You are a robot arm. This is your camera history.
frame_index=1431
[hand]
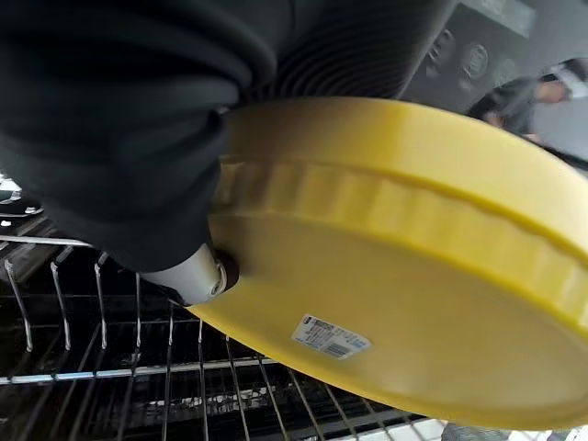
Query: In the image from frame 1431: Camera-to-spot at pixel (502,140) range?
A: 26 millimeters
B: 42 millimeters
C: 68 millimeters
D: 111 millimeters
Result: C
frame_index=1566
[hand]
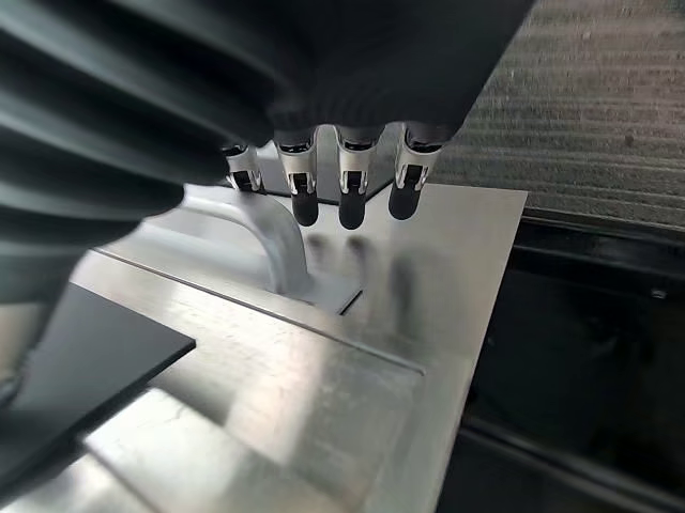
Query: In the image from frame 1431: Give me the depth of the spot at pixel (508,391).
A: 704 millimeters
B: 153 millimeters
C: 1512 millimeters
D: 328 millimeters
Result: B
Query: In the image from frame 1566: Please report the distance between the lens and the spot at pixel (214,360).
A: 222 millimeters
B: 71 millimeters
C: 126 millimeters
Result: C
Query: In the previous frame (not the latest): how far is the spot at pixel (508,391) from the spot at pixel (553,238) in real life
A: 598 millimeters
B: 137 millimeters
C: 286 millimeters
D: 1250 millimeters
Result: B
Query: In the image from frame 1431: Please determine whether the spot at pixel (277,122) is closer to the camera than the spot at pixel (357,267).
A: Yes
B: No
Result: A
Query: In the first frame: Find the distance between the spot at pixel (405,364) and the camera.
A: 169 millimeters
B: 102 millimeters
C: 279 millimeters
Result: A
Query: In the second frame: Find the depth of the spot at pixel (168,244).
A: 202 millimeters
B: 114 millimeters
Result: A
